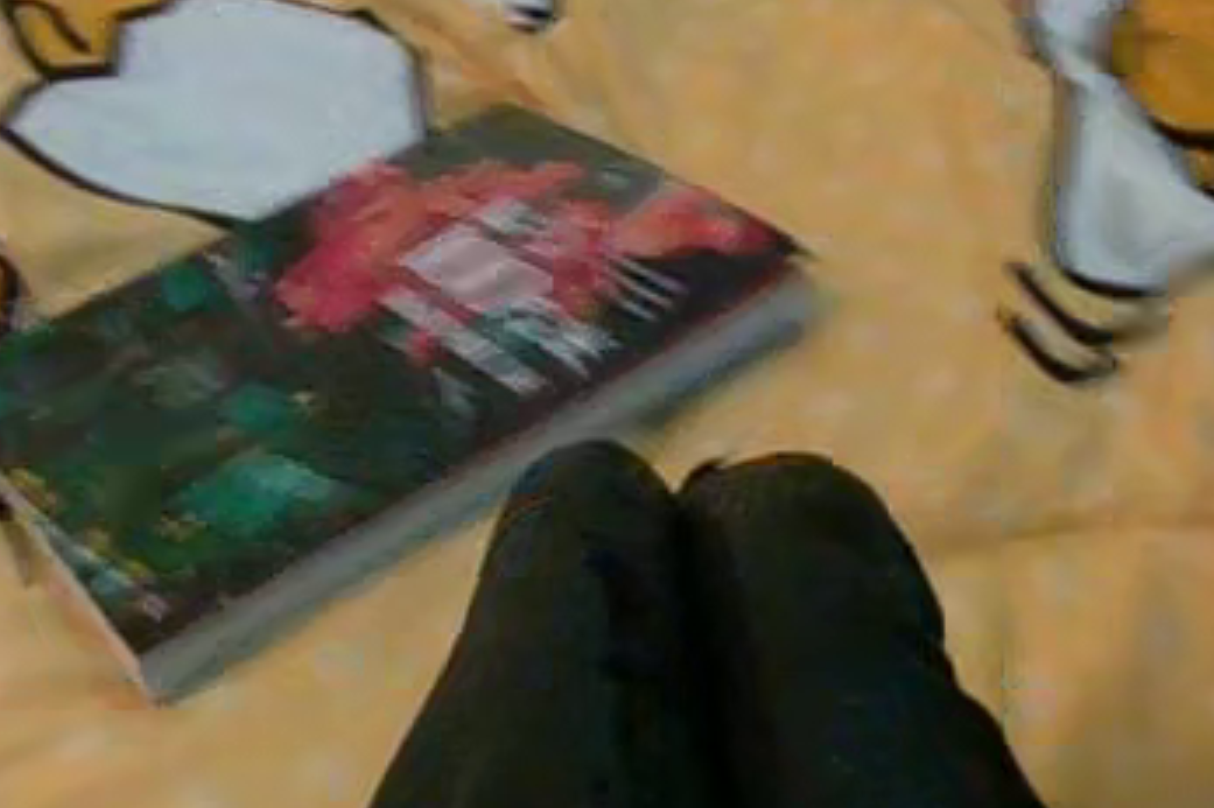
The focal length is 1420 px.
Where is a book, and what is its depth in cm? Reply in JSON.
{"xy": [365, 358], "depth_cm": 35.7}
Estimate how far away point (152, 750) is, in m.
0.292
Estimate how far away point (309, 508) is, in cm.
31.8
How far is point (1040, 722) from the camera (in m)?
0.309
